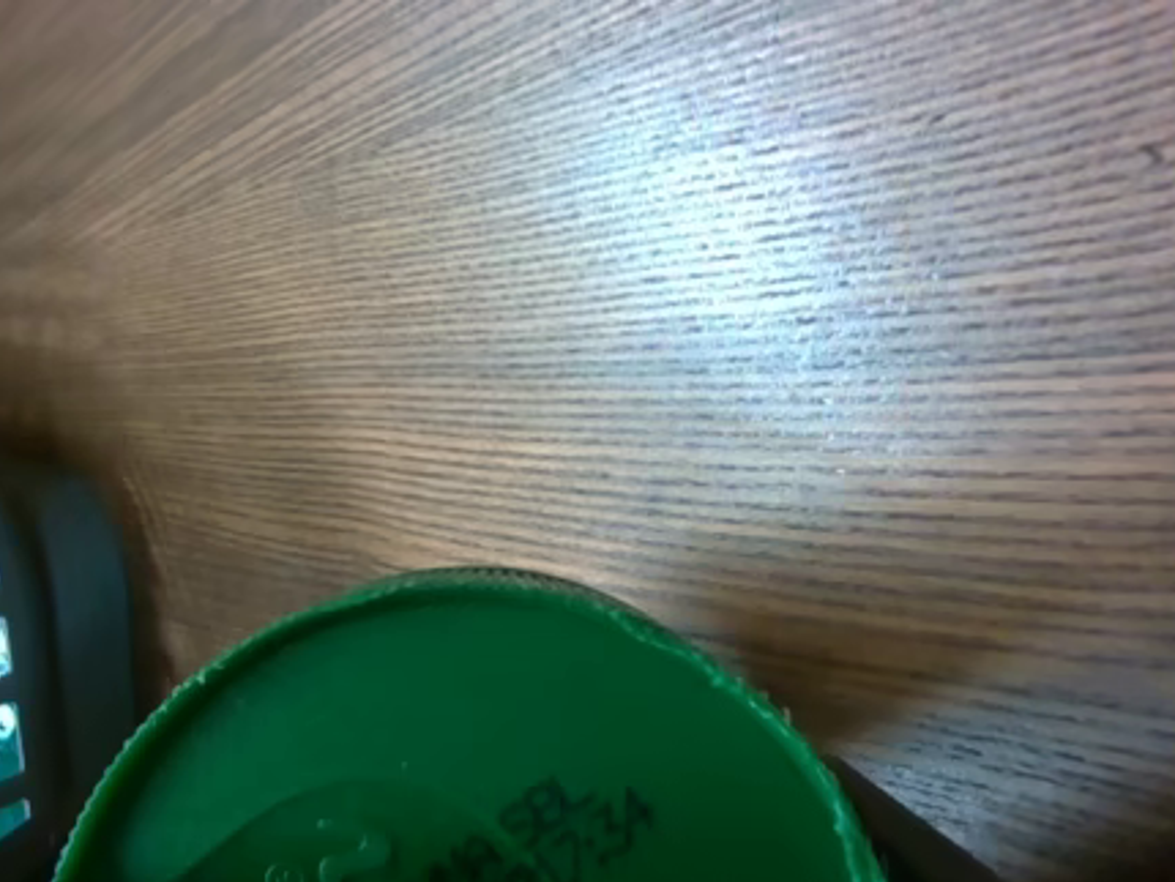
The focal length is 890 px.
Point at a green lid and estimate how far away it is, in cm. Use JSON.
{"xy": [463, 790], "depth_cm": 7.0}
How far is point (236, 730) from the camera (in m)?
0.071
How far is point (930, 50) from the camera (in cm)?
11.8
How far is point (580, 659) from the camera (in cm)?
7.1
